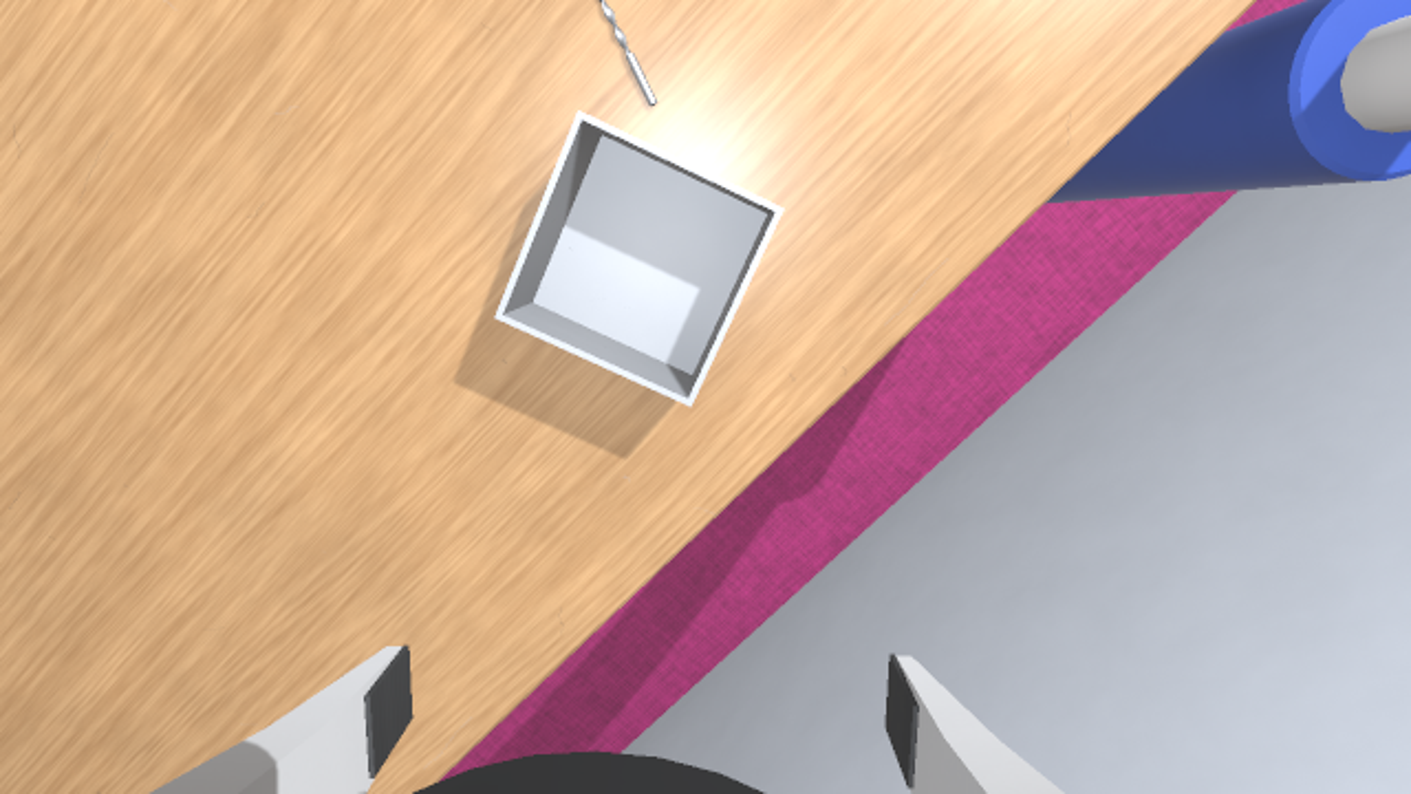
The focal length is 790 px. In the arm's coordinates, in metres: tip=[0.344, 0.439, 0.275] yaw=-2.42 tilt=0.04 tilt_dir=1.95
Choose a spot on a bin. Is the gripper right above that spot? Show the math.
Bin: at (636, 259)
Going straight down, the gripper lands at: (693, 397)
Error right in the picture: about -0.029 m
Error up in the picture: about 0.070 m
Picture right, in the arm's axes = (cos(yaw), sin(yaw)) = (cos(-2.42), sin(-2.42)) = (-0.751, -0.661)
Picture up, in the arm's axes = (-sin(yaw), cos(yaw)) = (0.661, -0.751)
Move = error right * picture right + error up * picture up = -0.029 * (-0.751, -0.661) + 0.070 * (0.661, -0.751) = (0.068, -0.033) m
Target = tip + move = (0.344, 0.439) + (0.068, -0.033) = (0.412, 0.406) m
Length of the move = sqrt(0.068^2 + (-0.033)^2) = 0.076 m
Lined up (within 0.02 m)? 0.076 >= 0.02, so no
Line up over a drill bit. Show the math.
Drill bit: at (629, 56)
Going straight down, the gripper lands at: (693, 397)
Error right in the picture: about -0.032 m
Error up in the picture: about 0.164 m
Picture right, in the arm's axes = (cos(yaw), sin(yaw)) = (cos(-2.42), sin(-2.42)) = (-0.751, -0.661)
Picture up, in the arm's axes = (-sin(yaw), cos(yaw)) = (0.661, -0.751)
Move = error right * picture right + error up * picture up = -0.032 * (-0.751, -0.661) + 0.164 * (0.661, -0.751) = (0.132, -0.102) m
Target = tip + move = (0.344, 0.439) + (0.132, -0.102) = (0.476, 0.337) m
Length of the move = sqrt(0.132^2 + (-0.102)^2) = 0.167 m
Already lined up (within 0.02 m)? 0.167 >= 0.02, so no
